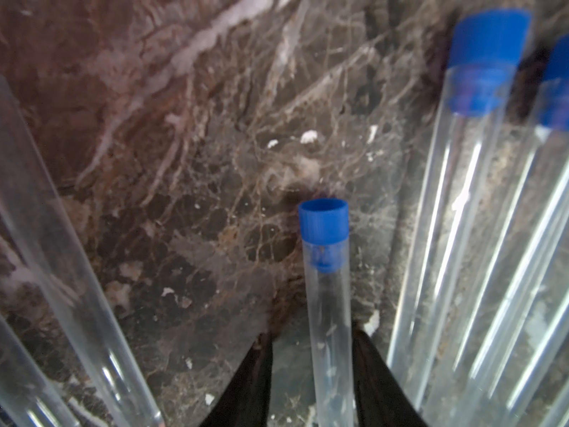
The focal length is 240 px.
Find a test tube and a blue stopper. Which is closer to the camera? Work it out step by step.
Test tube: at (329, 375), depth: about 10.0 cm
Blue stopper: at (488, 39), depth: about 5.7 cm
Compare the depths: 5.7 < 10.0
Closer to the camera: blue stopper
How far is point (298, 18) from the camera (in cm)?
7.0
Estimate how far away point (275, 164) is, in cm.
8.1
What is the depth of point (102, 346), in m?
0.108
